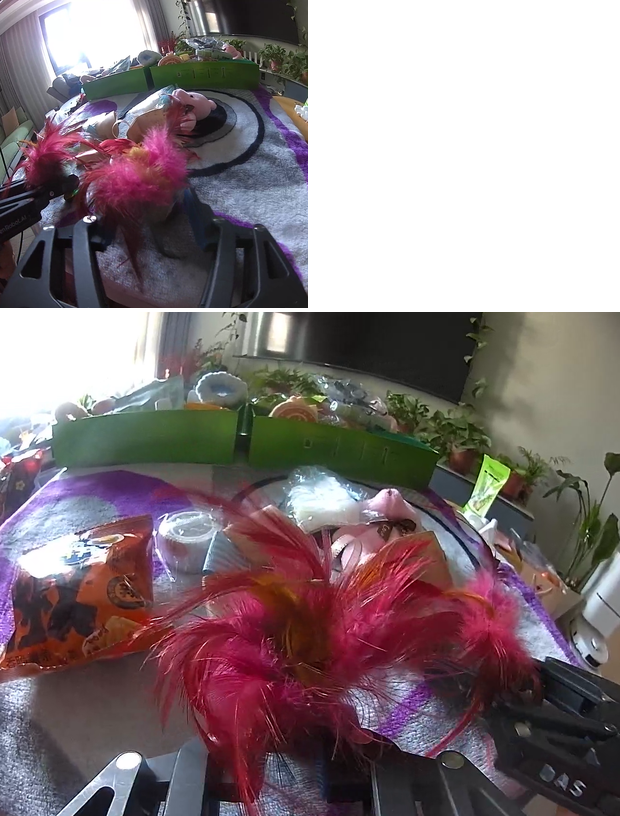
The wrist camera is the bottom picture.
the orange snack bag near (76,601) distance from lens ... 4.0 in
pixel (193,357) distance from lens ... 72.6 in
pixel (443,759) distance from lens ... 2.4 in
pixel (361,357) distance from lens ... 57.0 in
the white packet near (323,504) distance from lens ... 8.7 in
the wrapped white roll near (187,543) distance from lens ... 6.5 in
